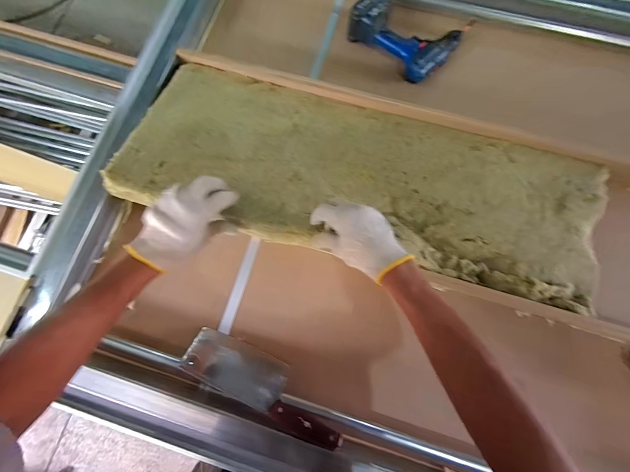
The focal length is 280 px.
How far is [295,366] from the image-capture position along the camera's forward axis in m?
0.53

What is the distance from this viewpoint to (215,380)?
48.0cm

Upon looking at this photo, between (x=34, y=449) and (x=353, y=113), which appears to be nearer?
(x=353, y=113)

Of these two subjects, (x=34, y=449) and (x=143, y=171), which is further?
(x=34, y=449)

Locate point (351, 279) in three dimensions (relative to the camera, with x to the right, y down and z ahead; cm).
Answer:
(7.1, 8.6, 54.4)

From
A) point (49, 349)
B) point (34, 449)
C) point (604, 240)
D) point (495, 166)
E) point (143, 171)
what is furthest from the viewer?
point (34, 449)

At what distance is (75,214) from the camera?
1.709 ft

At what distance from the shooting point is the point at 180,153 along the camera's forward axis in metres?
0.51

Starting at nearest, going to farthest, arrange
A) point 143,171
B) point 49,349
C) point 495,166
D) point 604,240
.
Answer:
point 49,349 < point 143,171 < point 495,166 < point 604,240

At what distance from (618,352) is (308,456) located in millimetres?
595

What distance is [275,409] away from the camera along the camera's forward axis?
1.442ft

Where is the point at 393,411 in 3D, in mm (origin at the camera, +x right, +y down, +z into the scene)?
(134, 300, 471)

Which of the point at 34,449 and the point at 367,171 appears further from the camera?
the point at 34,449

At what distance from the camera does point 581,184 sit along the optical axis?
0.53 metres

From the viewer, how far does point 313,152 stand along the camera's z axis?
21.22 inches

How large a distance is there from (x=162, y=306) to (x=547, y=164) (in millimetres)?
841

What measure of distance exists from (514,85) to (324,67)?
16.49 inches

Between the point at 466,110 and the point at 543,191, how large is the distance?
0.789ft

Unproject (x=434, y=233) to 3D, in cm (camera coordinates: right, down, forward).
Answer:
(22.4, -0.5, 51.4)

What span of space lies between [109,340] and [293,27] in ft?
2.80

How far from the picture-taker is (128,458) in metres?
1.31

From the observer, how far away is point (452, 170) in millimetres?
544

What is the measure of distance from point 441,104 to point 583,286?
47.2 centimetres
